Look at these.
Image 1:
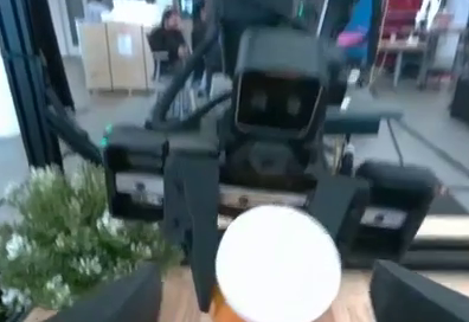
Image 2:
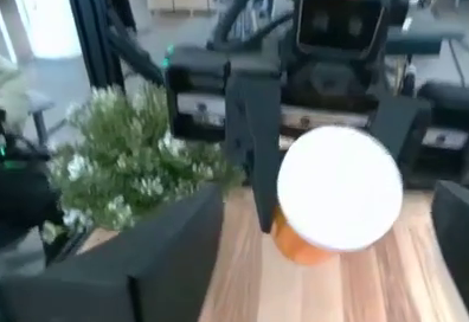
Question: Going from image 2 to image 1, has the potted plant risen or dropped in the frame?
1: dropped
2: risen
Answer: 1

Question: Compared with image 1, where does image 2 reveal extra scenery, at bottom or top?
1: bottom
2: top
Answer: 1

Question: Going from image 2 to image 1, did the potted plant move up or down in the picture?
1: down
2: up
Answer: 1

